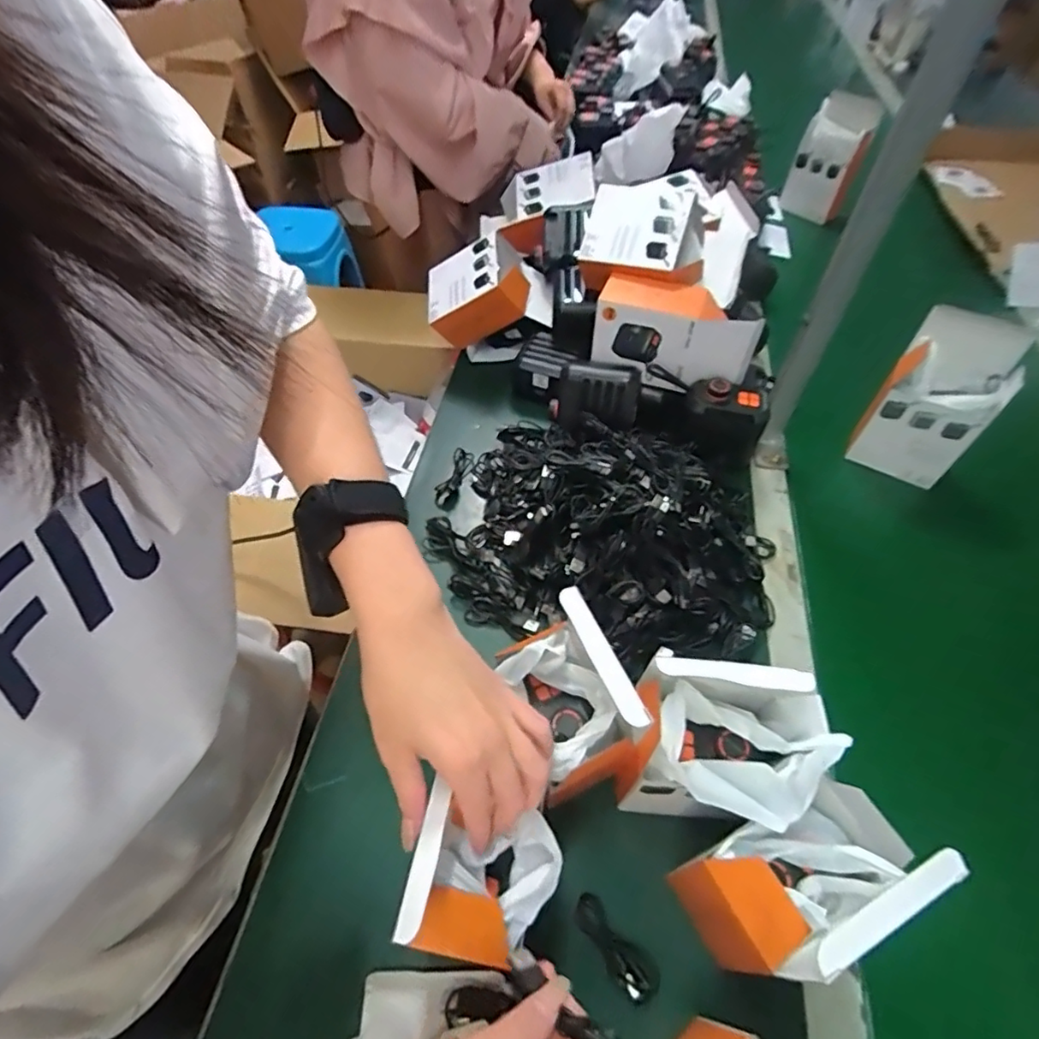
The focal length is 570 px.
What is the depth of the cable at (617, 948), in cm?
39.3
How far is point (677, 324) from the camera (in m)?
0.618
